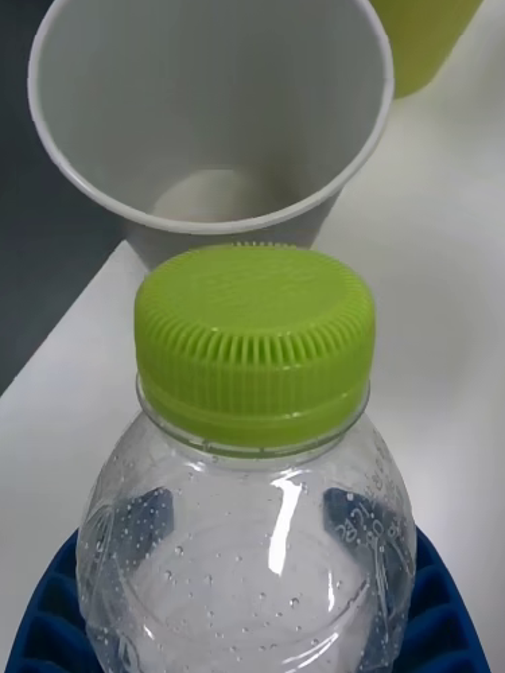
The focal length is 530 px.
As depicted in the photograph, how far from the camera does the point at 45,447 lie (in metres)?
0.468

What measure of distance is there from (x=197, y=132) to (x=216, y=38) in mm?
103

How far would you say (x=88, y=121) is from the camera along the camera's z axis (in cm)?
36.8

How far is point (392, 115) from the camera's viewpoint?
1.841 ft

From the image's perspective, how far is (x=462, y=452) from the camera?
47.2 cm

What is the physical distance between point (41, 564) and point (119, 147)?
35.4 centimetres

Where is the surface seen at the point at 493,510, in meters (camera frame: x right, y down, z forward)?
(0.210, 0.152, 0.459)

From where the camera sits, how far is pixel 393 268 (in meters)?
0.516

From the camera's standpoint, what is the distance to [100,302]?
1.648ft

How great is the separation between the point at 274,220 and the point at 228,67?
215 millimetres

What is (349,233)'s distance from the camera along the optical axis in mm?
525

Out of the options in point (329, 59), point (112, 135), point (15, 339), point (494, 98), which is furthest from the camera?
point (494, 98)

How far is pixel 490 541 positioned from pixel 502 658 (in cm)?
9.0

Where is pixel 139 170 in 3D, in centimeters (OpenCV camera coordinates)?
(-10.2, -15.0, 47.6)

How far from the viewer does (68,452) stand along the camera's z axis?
467 mm

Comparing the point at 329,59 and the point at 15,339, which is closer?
the point at 329,59

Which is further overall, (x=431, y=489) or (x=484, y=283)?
(x=484, y=283)

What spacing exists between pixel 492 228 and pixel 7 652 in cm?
58.4

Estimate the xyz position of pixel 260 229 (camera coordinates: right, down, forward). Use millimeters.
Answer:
(4, -56, 278)

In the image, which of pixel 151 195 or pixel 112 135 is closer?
pixel 112 135

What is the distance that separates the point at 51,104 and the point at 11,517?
0.339m

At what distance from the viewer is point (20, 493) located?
18.08 inches

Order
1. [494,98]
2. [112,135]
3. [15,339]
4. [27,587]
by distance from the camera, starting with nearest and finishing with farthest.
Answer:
[112,135]
[27,587]
[15,339]
[494,98]
